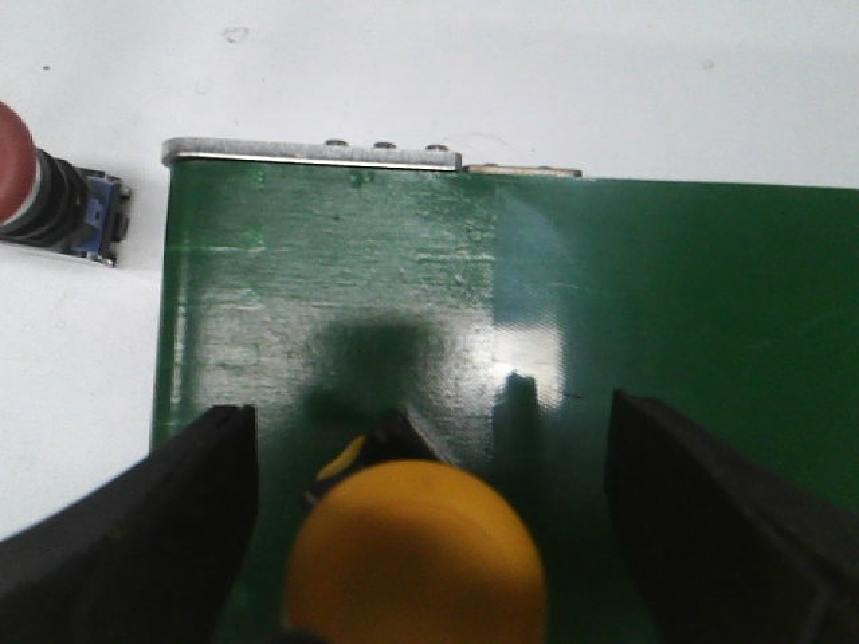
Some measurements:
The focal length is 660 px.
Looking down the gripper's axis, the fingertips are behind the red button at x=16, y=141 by 8 cm.
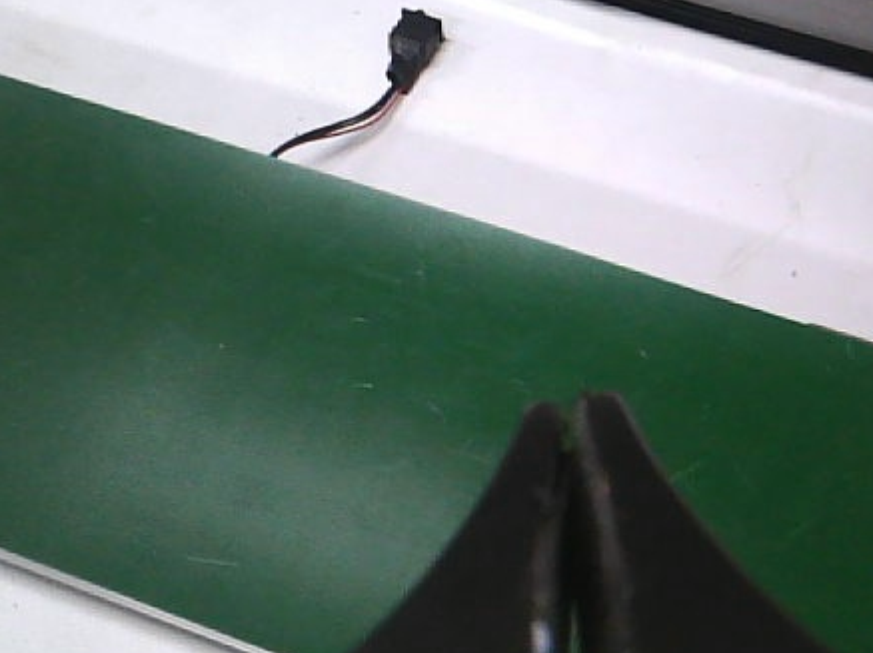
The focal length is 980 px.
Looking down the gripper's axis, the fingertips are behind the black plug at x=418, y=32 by 35 cm.
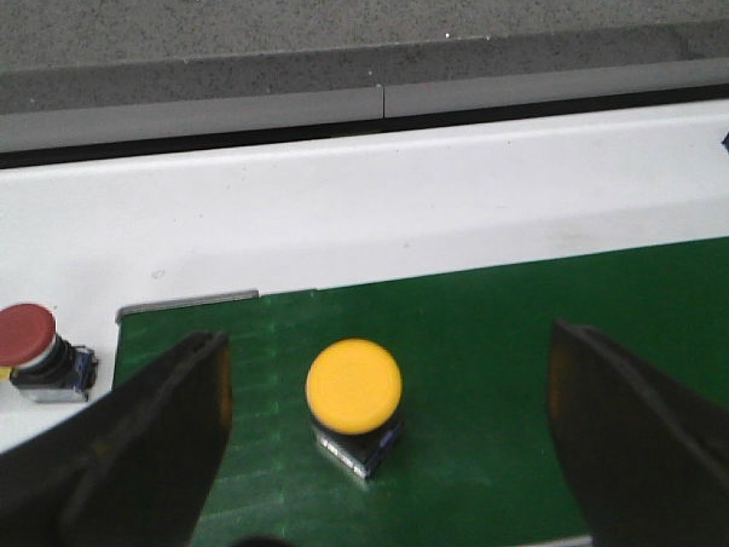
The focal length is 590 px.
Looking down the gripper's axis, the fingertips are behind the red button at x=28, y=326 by 19 cm.
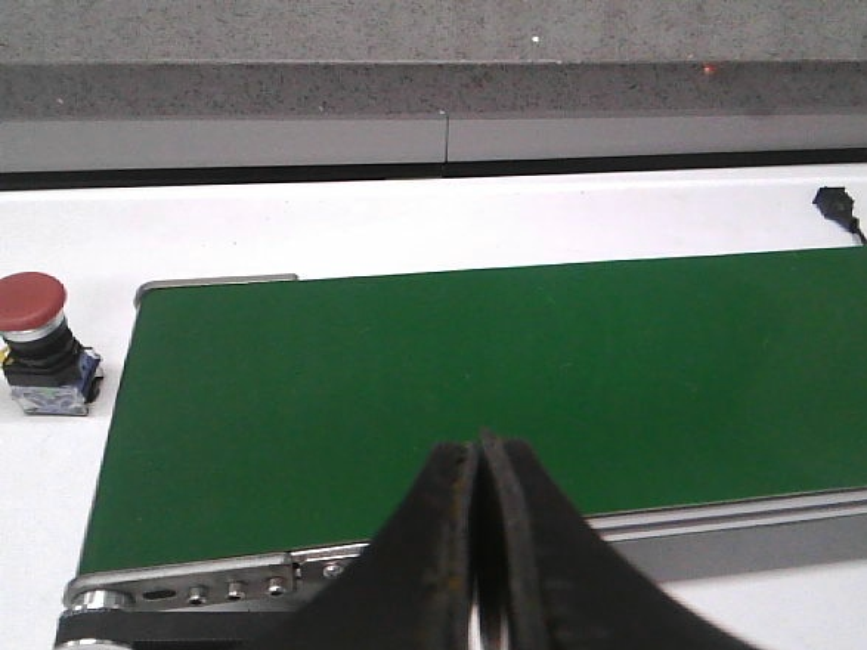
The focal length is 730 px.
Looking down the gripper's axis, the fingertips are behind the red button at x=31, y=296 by 24 cm.
